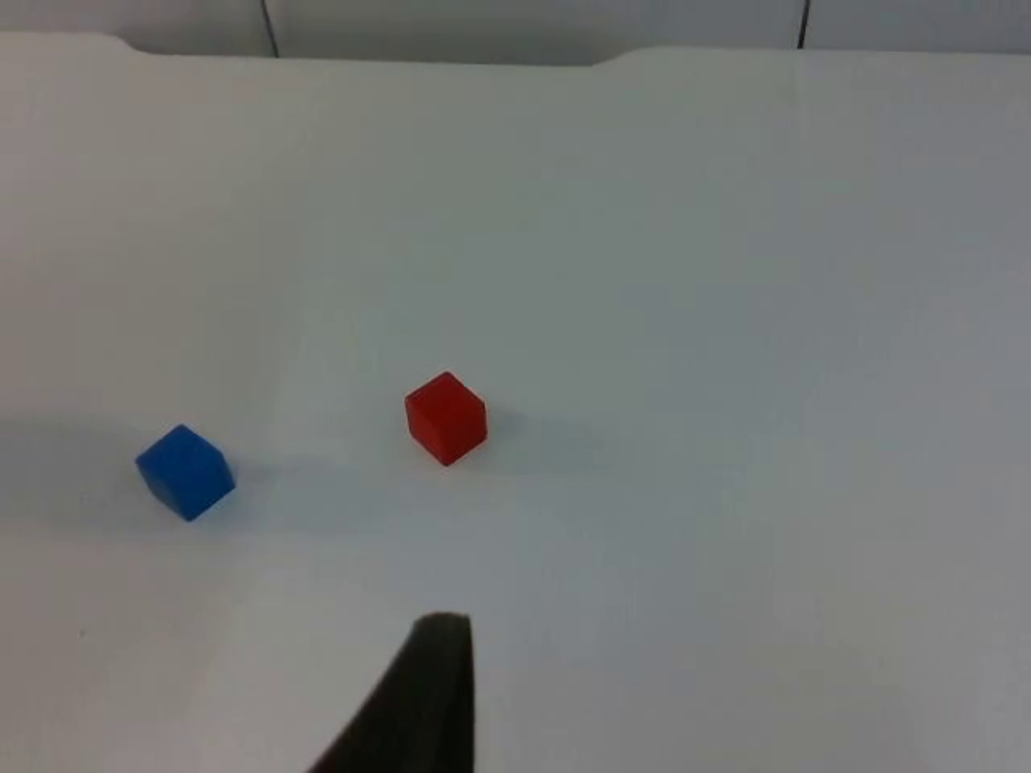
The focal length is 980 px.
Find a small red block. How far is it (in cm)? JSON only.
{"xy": [445, 416], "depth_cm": 48.0}
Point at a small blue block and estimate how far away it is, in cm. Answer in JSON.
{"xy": [187, 472], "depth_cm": 46.8}
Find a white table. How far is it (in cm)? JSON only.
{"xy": [724, 322], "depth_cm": 55.4}
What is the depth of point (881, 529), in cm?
46.0
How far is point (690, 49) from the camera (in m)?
0.742
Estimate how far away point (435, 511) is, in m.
0.479
